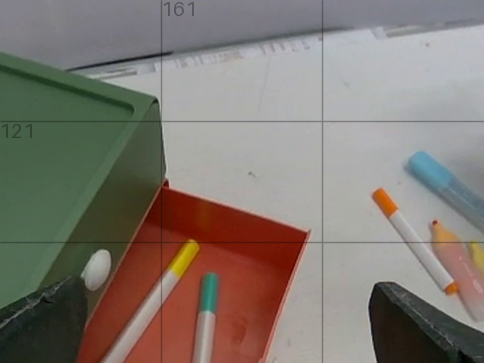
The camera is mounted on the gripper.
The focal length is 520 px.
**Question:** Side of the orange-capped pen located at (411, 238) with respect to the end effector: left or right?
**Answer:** right

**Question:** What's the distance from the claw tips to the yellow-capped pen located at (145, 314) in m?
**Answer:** 0.219

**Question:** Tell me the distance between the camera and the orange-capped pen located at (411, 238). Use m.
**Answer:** 0.493

